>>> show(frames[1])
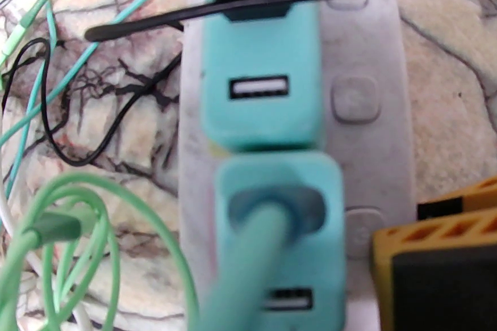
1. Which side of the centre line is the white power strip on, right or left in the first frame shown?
Right.
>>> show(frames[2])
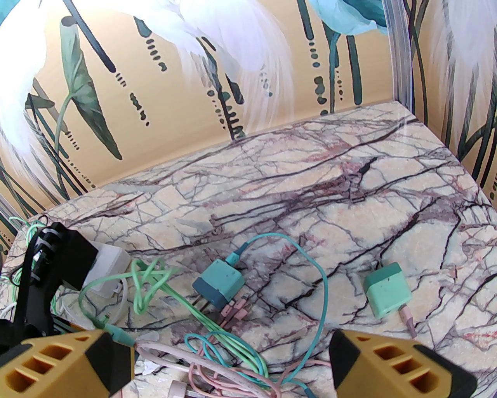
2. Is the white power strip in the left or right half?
Left.
